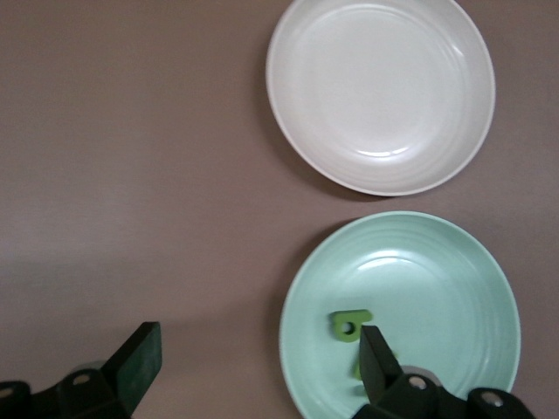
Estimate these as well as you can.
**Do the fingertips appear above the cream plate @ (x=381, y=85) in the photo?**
No.

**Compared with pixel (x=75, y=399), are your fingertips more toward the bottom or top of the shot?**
The fingertips are closer to the top edge than pixel (x=75, y=399).

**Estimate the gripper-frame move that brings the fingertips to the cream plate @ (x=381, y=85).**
It's 100 millimeters right, 166 millimeters up and 157 millimeters forward.

